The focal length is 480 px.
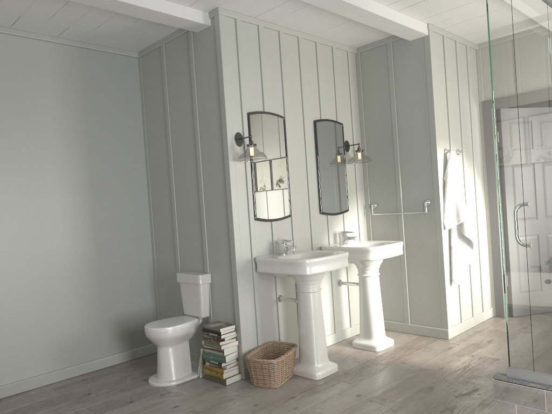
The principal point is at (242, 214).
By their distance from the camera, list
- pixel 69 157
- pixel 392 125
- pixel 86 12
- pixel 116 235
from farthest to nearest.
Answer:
pixel 392 125
pixel 116 235
pixel 69 157
pixel 86 12

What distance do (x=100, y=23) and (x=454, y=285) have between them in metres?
3.75

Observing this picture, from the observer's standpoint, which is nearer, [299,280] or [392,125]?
[299,280]

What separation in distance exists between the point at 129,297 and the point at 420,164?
2880 millimetres

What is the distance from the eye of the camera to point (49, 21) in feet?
11.7

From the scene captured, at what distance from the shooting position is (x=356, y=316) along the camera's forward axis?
15.0 ft

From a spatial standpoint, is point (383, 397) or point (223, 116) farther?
point (223, 116)

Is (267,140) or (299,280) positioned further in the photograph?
(267,140)

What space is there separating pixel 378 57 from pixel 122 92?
2430 millimetres

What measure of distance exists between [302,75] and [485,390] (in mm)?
2783

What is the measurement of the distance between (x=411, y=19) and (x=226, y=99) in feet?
5.82

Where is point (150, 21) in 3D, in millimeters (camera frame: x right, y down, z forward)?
(-717, -1500, 3699)

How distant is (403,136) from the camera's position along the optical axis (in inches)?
174

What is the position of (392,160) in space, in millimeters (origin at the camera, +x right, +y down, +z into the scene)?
(1420, -512, 4508)

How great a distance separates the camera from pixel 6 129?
362cm

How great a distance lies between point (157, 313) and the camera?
443 centimetres

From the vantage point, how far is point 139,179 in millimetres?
4371

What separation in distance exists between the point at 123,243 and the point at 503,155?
3.13 meters

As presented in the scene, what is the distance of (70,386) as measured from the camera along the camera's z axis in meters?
3.68

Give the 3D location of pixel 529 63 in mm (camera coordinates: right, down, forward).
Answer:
(1194, -630, 1985)

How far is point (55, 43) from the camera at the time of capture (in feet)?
12.8

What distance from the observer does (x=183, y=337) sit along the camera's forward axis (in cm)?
365

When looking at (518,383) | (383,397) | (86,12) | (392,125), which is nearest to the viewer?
(518,383)
